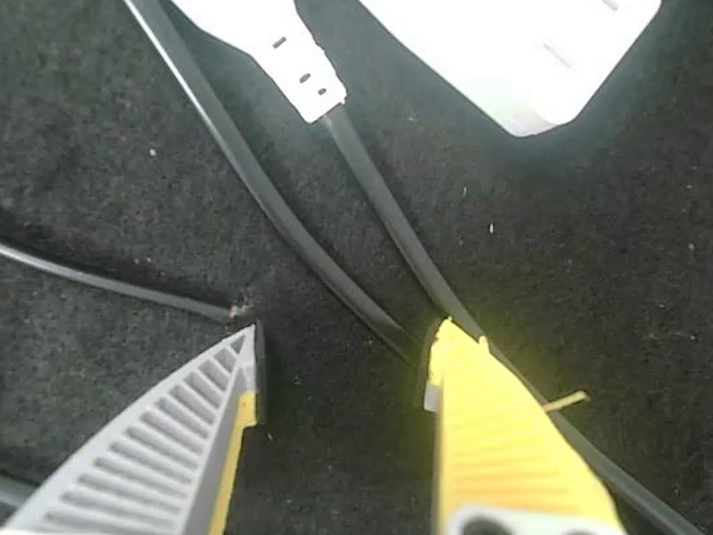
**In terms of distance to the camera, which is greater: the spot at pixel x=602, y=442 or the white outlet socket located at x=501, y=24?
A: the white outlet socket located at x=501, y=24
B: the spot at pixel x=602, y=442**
B: the spot at pixel x=602, y=442

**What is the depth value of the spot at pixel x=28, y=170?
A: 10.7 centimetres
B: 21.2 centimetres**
A: 10.7 centimetres

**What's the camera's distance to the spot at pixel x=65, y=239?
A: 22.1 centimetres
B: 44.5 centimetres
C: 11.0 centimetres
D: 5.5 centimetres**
C: 11.0 centimetres

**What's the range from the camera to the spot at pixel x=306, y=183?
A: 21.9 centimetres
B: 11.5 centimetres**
B: 11.5 centimetres

